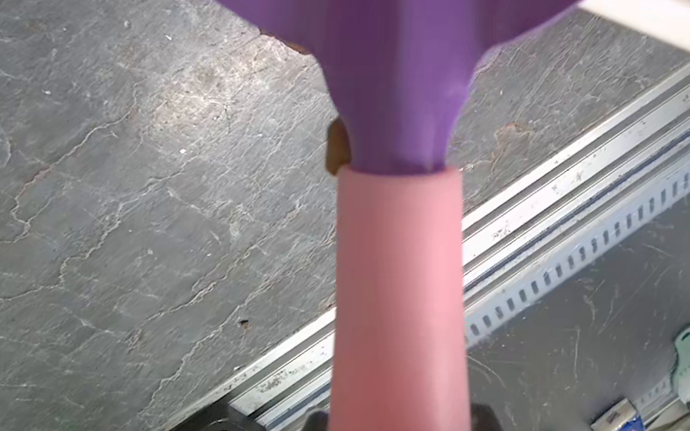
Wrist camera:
Tell me the distance between the camera and point (457, 197). [cm] Leave out the unit.
6.8

What's the z-distance of point (94, 246) from the camera, in cm? Leave out the unit.
23.0

Distance of point (40, 290) from the lens, in cm? Leave out the unit.
23.5

distance camera point (564, 404)
[cm] Leave out the unit.
53.3

